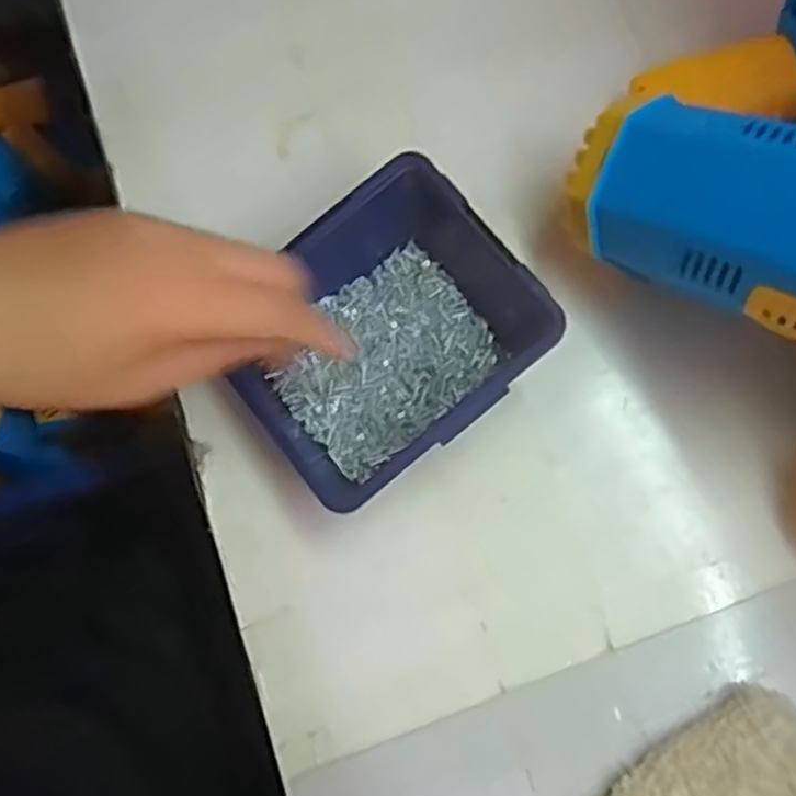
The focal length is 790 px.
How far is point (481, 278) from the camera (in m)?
0.324
